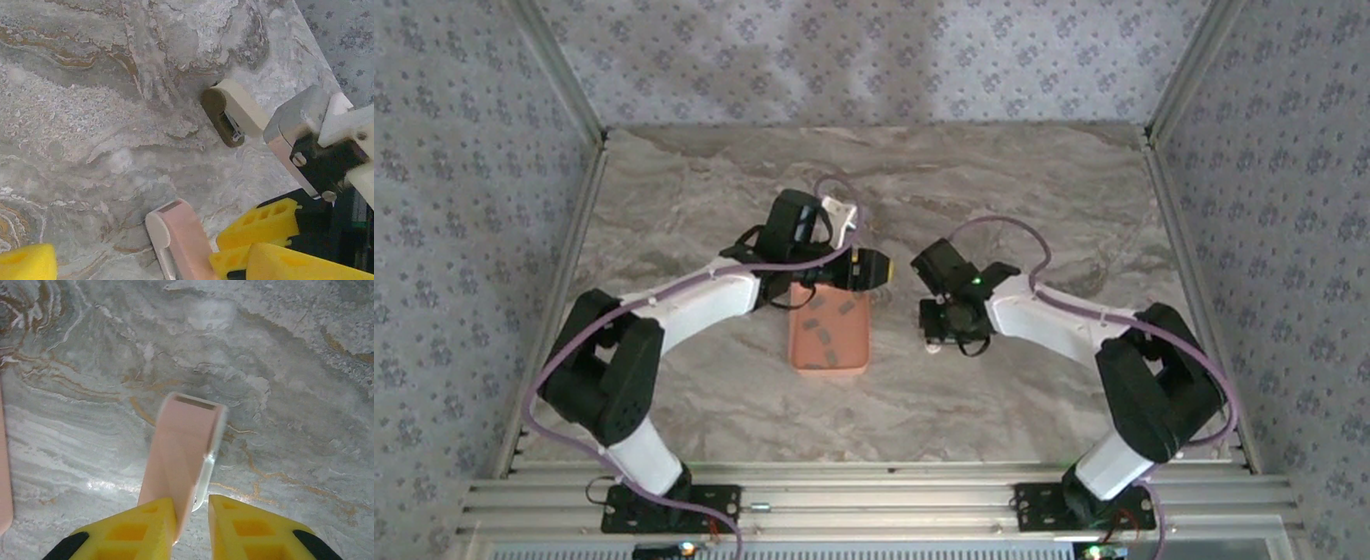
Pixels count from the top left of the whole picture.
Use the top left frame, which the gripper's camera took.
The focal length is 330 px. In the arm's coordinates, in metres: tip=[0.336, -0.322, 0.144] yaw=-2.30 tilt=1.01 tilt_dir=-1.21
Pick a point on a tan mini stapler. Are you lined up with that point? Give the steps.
Tan mini stapler: pixel (232, 112)
Spot straight below the gripper: (23, 270)
Gap right in the image ≈ 0.161 m
Gap up in the image ≈ 0.137 m
Image right, in the arm's axes = (cos(yaw), sin(yaw)) = (cos(-2.30), sin(-2.30)) = (-0.666, -0.746)
Image up, in the arm's axes = (-sin(yaw), cos(yaw)) = (0.746, -0.666)
Move = gap right × image right + gap up × image up = 0.161 × (-0.666, -0.746) + 0.137 × (0.746, -0.666) = (-0.005, -0.211) m
New position = tip + move = (0.336, -0.322) + (-0.005, -0.211) = (0.331, -0.533) m
Distance to move = √((-0.005)² + (-0.211)²) = 0.211 m
Lined up (within 0.02 m)? 0.211 ≥ 0.02, so no
